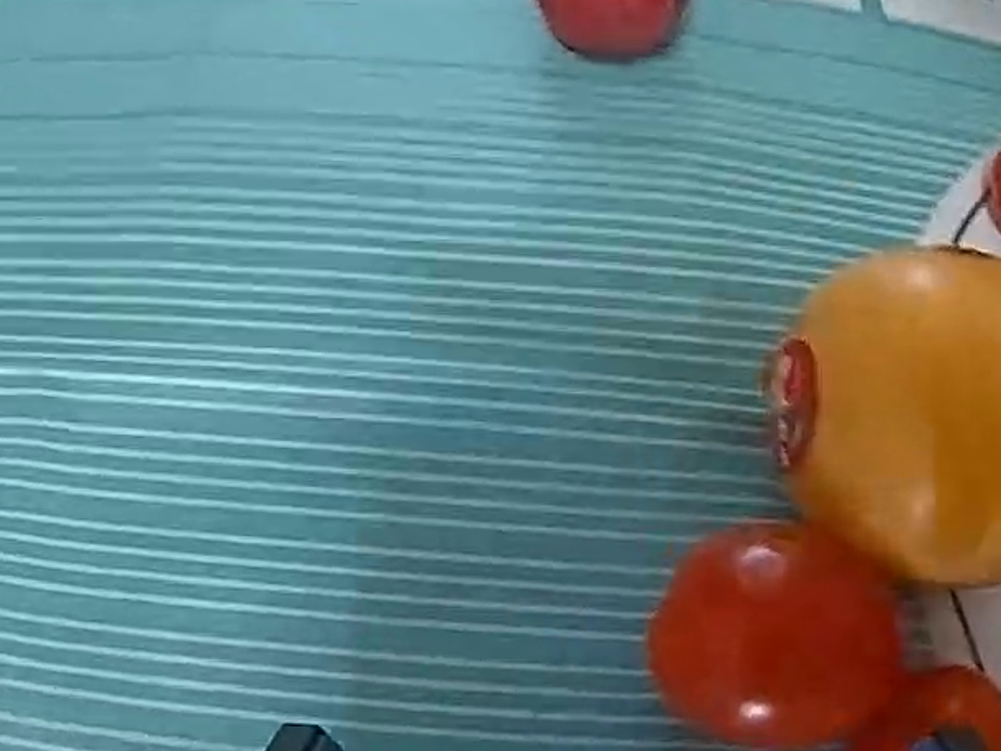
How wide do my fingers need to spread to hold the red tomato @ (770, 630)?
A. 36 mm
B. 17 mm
A
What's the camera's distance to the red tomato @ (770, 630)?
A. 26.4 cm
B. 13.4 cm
B
